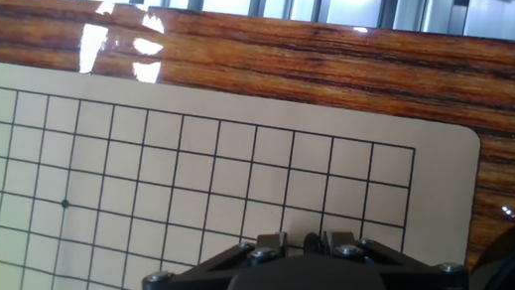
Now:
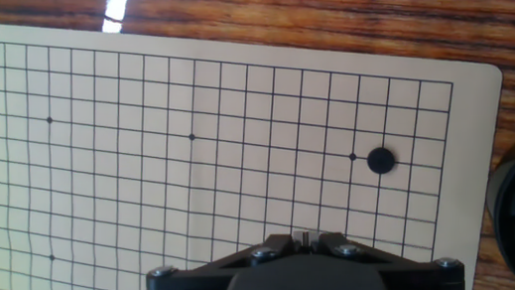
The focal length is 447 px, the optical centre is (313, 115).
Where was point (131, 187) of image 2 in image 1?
out of view
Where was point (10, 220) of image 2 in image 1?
out of view
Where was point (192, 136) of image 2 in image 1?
[65, 203]
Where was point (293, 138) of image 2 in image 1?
[200, 213]
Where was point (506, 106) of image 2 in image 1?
[485, 185]
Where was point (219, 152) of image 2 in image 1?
[99, 227]
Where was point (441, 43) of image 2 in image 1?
[400, 95]
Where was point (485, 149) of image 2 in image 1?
[458, 242]
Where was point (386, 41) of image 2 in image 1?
[330, 88]
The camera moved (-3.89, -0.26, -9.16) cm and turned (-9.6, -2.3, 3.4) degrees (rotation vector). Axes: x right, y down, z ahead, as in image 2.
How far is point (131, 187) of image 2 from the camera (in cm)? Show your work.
Same point in image 1: out of view, so can't triangulate
Depth ≈ 41.1 cm
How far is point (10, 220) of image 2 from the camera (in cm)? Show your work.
Same point in image 1: out of view, so can't triangulate
Depth ≈ 44.2 cm
